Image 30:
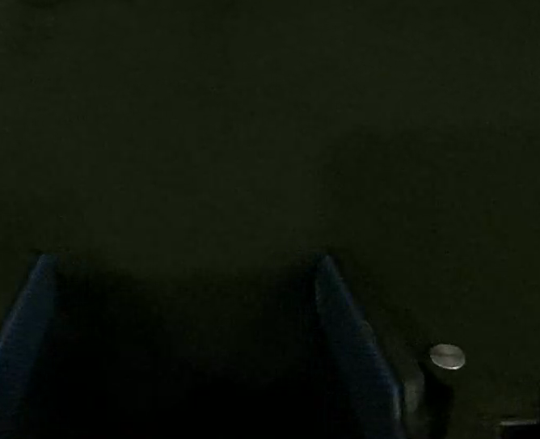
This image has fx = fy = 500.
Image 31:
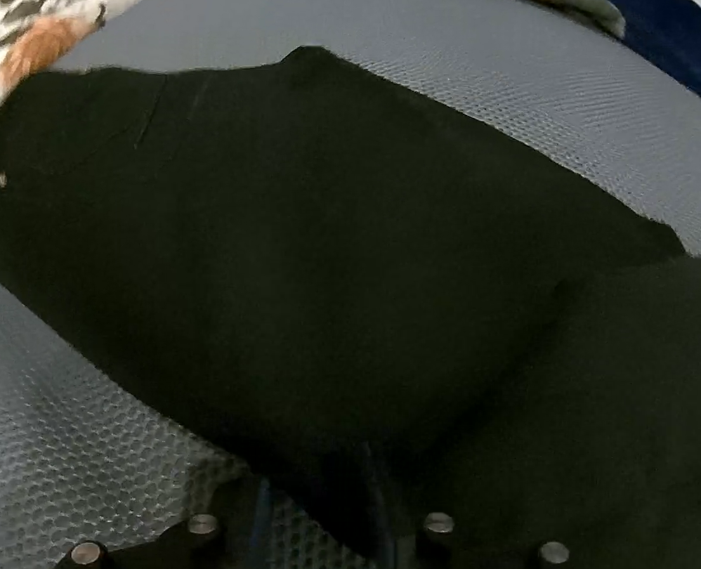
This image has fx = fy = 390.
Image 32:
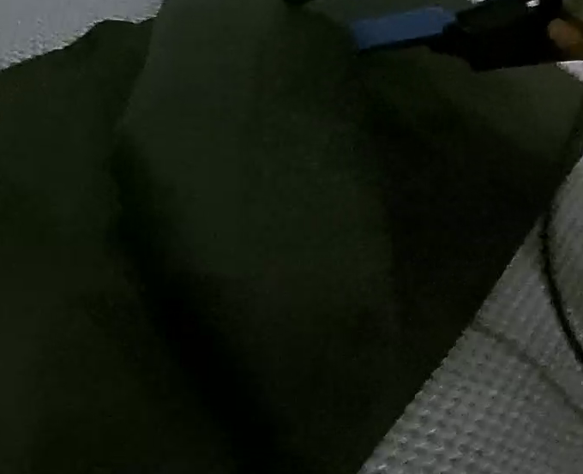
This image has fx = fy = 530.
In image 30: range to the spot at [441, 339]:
120 millimeters
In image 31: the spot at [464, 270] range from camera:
150 millimeters
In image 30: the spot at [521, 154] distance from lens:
128 millimeters
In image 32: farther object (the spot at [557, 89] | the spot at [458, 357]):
the spot at [557, 89]
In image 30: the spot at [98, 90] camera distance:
134 millimeters
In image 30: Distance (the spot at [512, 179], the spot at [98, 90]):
120 millimeters
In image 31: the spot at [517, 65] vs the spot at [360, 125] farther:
the spot at [517, 65]
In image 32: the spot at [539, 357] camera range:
172 millimeters
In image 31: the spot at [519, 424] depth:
118 millimeters
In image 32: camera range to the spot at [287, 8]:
221 millimeters
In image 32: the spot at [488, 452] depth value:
143 millimeters
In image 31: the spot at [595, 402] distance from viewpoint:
119 millimeters
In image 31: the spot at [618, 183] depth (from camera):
189 millimeters
